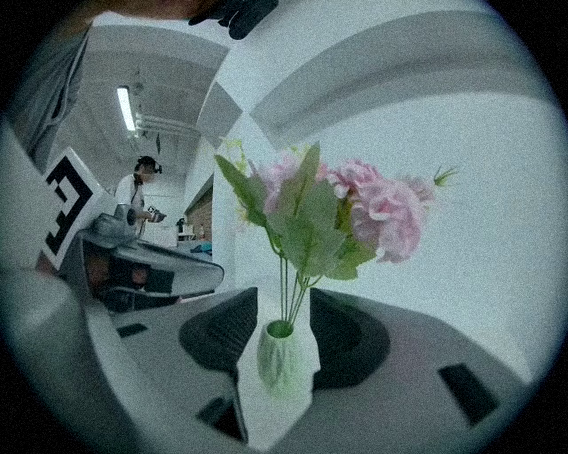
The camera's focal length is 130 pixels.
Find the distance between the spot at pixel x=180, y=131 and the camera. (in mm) 1709 mm
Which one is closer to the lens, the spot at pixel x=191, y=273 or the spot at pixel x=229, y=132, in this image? The spot at pixel x=191, y=273
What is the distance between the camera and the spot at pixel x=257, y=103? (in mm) 403 mm
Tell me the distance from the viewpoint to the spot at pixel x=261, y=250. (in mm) 500 mm
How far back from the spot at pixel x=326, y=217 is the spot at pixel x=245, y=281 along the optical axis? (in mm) 357 mm
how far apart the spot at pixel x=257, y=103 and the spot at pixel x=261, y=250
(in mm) 574 mm
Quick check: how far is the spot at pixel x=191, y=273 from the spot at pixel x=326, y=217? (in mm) 119 mm
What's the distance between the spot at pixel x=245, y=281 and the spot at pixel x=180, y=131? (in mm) 2833 mm
